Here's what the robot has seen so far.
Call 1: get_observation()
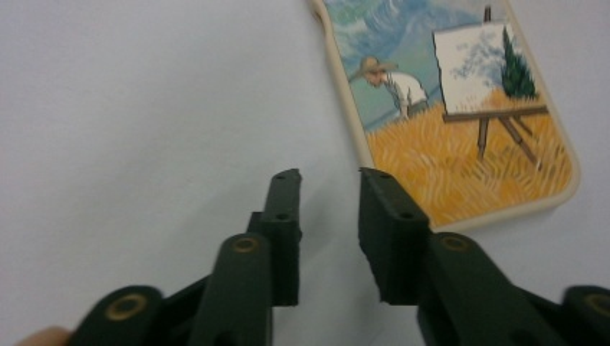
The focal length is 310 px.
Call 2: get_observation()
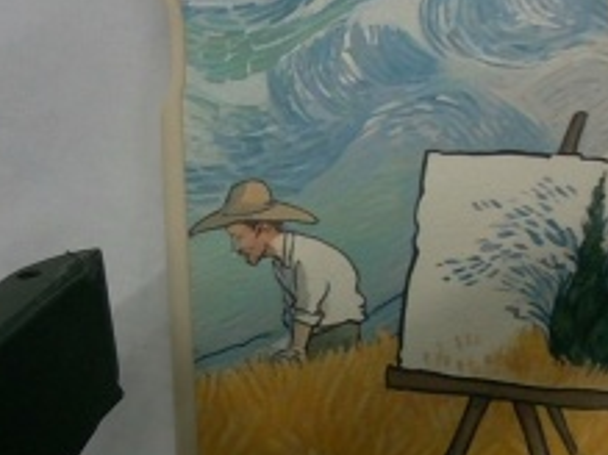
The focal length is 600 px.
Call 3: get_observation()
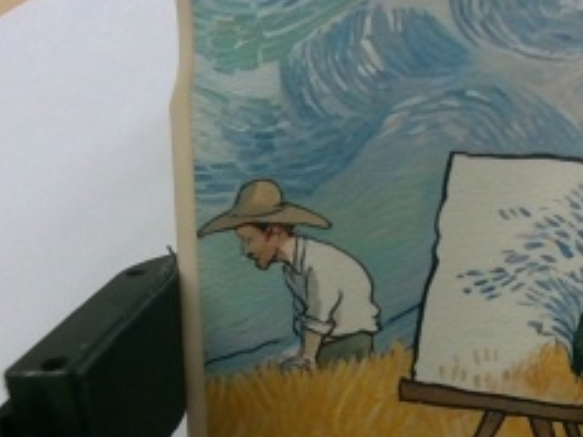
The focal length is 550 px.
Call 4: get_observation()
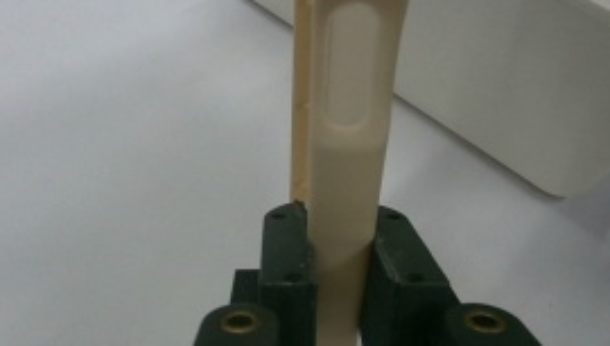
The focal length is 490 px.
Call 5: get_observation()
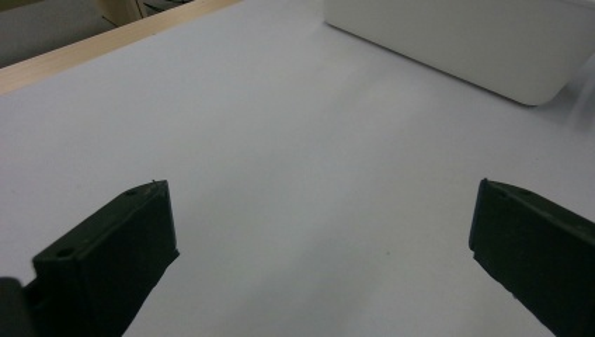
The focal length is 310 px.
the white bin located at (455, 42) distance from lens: 0.29 metres
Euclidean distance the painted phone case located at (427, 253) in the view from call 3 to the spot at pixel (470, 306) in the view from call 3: 0.01 metres
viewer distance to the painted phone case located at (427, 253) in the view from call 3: 0.07 metres
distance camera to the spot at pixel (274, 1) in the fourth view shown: 0.32 metres
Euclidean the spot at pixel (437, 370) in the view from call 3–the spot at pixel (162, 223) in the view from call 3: 0.17 metres
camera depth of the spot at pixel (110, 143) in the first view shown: 0.13 metres
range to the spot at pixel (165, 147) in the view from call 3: 0.26 metres
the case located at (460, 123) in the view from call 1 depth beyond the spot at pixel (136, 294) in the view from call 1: 0.06 metres
